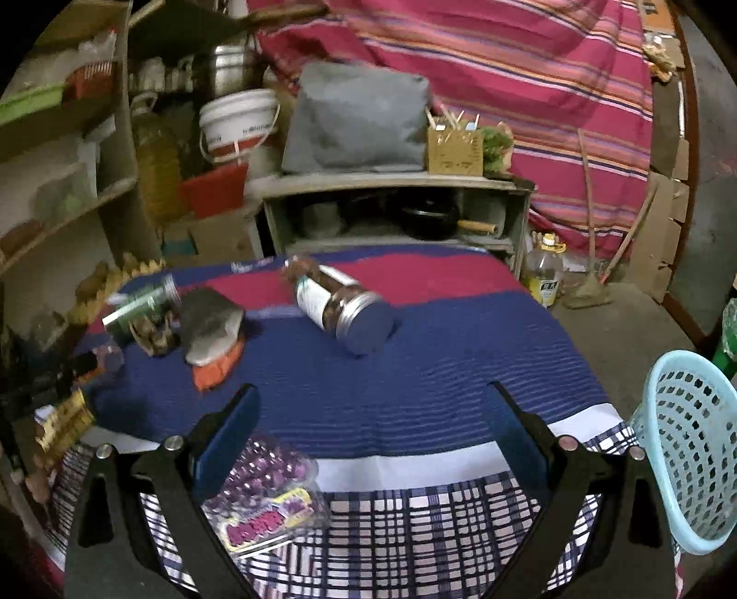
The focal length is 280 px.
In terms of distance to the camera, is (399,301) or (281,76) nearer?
(399,301)

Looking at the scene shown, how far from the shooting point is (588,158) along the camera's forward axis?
880mm

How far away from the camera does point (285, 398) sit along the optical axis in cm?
22.5

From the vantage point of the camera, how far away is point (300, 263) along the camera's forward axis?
1.035ft

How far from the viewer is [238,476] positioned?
0.15 meters

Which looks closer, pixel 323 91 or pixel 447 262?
pixel 447 262

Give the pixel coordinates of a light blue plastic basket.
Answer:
(690, 451)

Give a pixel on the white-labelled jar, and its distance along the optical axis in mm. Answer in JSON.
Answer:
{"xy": [341, 304], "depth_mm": 244}

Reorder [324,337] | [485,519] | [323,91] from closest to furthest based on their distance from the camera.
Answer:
[485,519] < [324,337] < [323,91]

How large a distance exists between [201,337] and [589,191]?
147.8 centimetres

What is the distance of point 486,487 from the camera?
0.14 meters

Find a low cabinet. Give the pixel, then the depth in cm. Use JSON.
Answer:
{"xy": [396, 211], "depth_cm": 82.8}

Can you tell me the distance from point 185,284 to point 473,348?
0.43 m

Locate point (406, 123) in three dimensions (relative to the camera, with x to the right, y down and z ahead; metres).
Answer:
(0.098, -0.482, 0.648)

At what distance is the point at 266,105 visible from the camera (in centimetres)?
74.4

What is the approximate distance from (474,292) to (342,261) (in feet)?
0.60

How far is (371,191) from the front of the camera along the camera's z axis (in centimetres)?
84.2

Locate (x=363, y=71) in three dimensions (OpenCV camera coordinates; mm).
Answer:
(-19, -658, 610)

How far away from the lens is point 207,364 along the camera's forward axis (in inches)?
9.91

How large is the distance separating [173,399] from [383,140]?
0.75m
